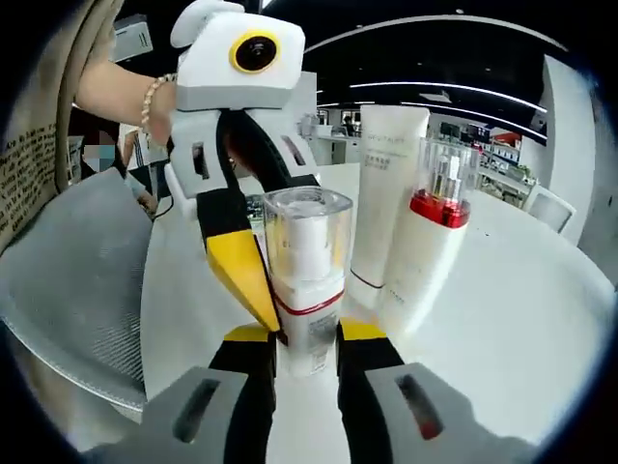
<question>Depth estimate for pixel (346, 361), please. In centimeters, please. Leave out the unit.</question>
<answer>7.2</answer>
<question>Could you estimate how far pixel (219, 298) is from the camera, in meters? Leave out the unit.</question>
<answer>0.202</answer>
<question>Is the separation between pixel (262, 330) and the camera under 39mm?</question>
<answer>No</answer>
